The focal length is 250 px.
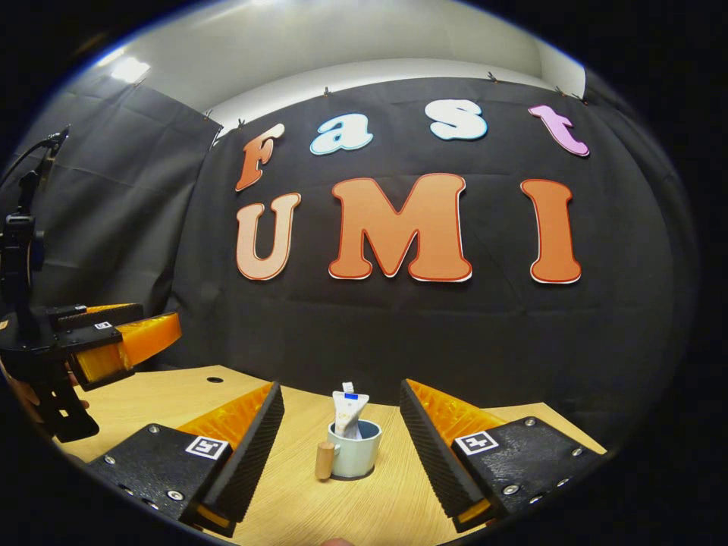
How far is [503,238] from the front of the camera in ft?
1.653

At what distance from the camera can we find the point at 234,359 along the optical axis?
765 millimetres

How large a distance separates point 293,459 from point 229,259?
0.811 meters

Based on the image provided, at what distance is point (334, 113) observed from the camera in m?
0.764

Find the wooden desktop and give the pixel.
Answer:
[303, 516]

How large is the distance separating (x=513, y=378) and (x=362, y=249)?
1.764ft

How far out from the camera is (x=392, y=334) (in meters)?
0.580

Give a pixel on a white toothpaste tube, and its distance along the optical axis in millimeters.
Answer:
(349, 413), 254 millimeters

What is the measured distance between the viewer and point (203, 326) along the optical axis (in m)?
0.820

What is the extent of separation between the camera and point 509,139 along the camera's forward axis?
0.513 metres

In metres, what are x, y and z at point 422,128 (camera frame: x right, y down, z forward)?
(0.195, -0.509, 0.621)

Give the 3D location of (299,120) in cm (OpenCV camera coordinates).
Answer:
(-25.1, -74.1, 82.2)

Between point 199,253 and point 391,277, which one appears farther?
point 199,253

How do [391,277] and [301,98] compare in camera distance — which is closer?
[391,277]

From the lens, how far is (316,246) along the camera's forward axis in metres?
0.682

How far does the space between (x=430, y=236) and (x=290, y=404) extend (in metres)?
0.592

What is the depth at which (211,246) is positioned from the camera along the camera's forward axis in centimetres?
88.8

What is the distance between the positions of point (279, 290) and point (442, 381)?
0.555 meters

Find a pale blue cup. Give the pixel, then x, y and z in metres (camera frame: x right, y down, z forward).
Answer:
[355, 453], at (-0.002, 0.264, 0.232)

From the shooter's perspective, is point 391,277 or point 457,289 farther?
point 391,277
